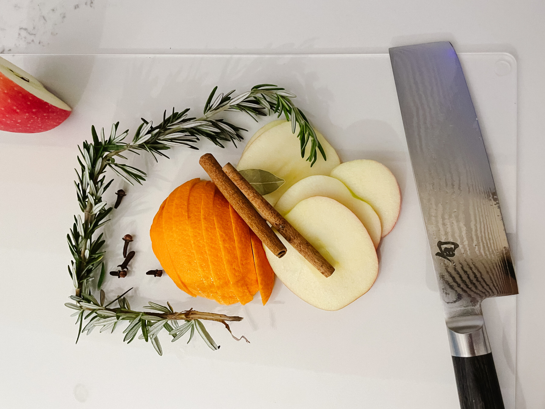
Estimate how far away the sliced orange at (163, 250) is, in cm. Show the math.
Opposite edges: (164, 200), (192, 296)
Real size: about 6.2 cm
Apparent size = sqrt((192 - 164)^2 + (296 - 200)^2) = 100 px
Focal length: about 430 px
Depth = focal length * real size / apparent size = 430 * 6.2 / 100 = 26.7 cm
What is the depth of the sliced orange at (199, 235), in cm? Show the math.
Opposite edges: (195, 184), (208, 298)
Real size: about 6.7 cm
Apparent size = sqrt((208 - 195)^2 + (298 - 184)^2) = 115 px
Depth = focal length * real size / apparent size = 430 * 6.7 / 115 = 25.1 cm
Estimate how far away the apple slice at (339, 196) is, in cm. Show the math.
Opposite edges: (278, 199), (381, 235)
Real size: about 6.7 cm
Apparent size = sqrt((381 - 278)^2 + (235 - 199)^2) = 109 px
Depth = focal length * real size / apparent size = 430 * 6.7 / 109 = 26.4 cm
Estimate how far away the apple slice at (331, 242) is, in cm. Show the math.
Opposite edges: (286, 214), (365, 293)
Real size: about 6.8 cm
Apparent size = sqrt((365 - 286)^2 + (293 - 214)^2) = 112 px
Depth = focal length * real size / apparent size = 430 * 6.8 / 112 = 26.1 cm
